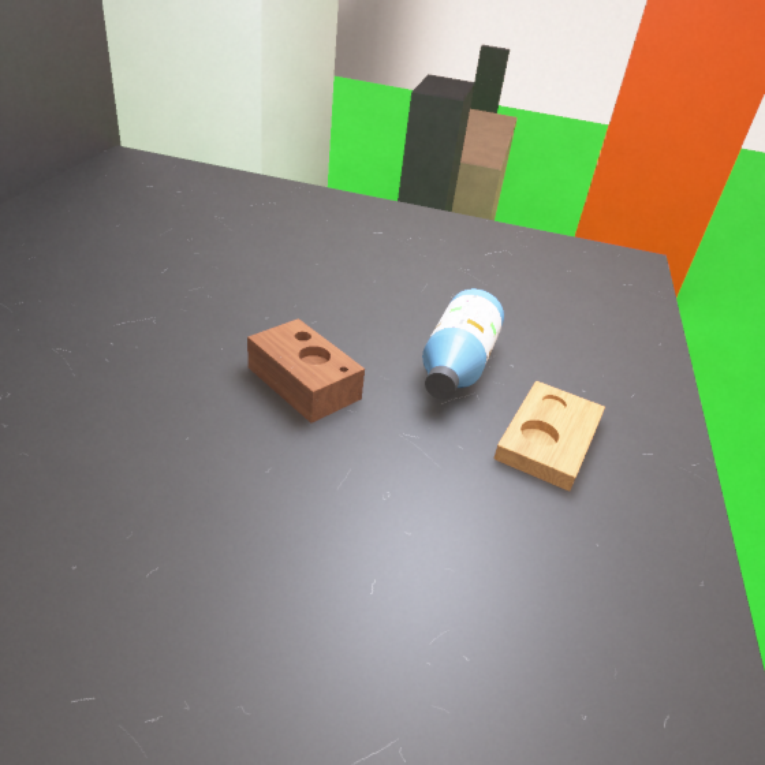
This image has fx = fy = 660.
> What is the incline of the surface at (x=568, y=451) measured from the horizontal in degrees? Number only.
0
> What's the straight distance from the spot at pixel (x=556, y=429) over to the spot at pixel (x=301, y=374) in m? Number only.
0.240
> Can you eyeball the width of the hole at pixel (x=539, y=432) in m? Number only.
0.036
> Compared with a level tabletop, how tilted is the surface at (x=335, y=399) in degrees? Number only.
90
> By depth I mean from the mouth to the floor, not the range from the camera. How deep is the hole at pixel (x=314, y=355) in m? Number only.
0.011
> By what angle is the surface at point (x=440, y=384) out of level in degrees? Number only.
90
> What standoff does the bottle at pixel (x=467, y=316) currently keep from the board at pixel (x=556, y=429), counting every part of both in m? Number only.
0.048
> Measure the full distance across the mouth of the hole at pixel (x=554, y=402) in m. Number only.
0.024
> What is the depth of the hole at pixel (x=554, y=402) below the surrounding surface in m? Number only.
0.005
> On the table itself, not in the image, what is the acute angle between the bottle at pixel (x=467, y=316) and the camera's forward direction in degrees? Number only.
15
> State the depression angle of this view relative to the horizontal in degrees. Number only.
37
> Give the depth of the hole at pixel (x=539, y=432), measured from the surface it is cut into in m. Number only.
0.011
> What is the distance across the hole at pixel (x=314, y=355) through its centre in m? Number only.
0.031
